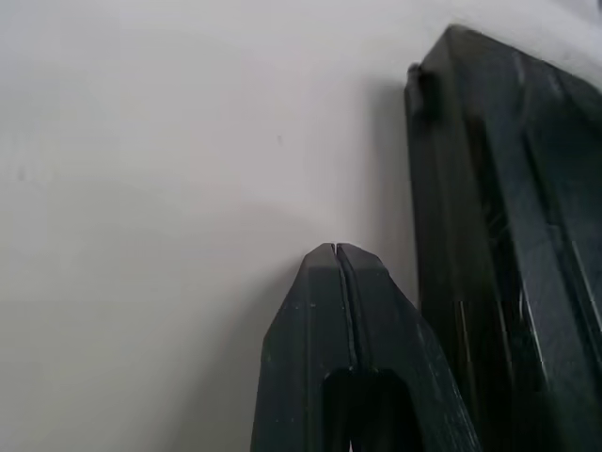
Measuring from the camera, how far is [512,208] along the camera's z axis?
89 mm

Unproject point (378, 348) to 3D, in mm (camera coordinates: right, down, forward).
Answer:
(13, 20, 60)

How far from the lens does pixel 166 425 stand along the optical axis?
0.240ft

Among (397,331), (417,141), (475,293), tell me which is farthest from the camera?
(417,141)

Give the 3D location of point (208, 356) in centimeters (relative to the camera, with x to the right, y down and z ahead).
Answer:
(-2.0, 2.8, 8.1)

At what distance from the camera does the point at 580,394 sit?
0.227 feet

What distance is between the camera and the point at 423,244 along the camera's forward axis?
0.108m

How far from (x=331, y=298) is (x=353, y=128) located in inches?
3.17

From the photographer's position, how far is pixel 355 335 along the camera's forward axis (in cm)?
6.1

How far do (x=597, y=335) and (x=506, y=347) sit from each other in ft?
0.069

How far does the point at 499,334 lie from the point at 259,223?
0.062m

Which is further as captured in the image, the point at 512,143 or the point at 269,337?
the point at 512,143

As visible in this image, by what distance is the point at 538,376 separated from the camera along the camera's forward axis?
6.9 cm

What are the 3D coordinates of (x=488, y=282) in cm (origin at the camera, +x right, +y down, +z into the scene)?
(4.2, 1.2, 8.2)

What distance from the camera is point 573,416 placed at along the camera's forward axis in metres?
0.067

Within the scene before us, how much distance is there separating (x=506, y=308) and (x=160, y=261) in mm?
77

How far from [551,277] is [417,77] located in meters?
0.083

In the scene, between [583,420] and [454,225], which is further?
[454,225]

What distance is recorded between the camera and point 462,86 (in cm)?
11.4

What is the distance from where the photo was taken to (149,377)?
76 mm

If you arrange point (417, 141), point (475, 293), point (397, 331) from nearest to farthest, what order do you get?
1. point (397, 331)
2. point (475, 293)
3. point (417, 141)
